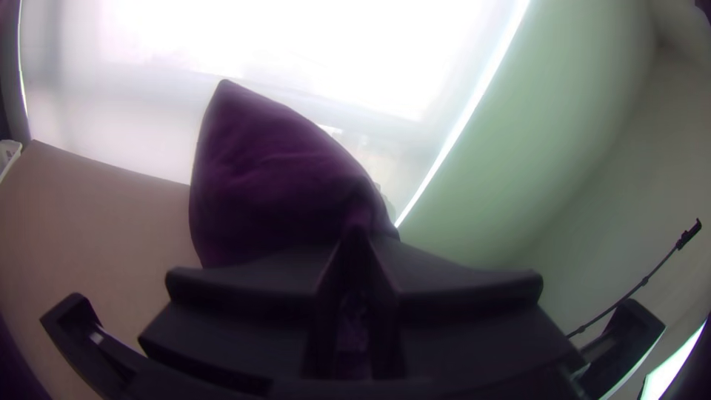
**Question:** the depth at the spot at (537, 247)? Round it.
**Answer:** 45 inches or so.

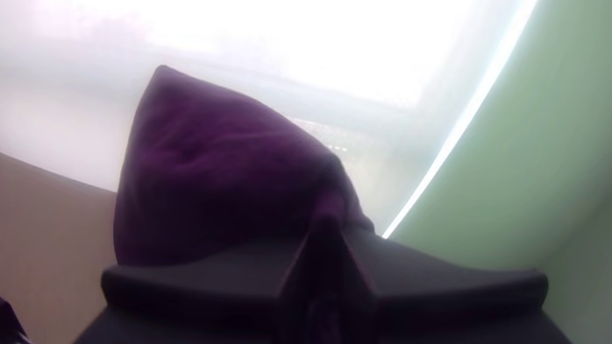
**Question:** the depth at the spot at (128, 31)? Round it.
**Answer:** 17 inches or so.

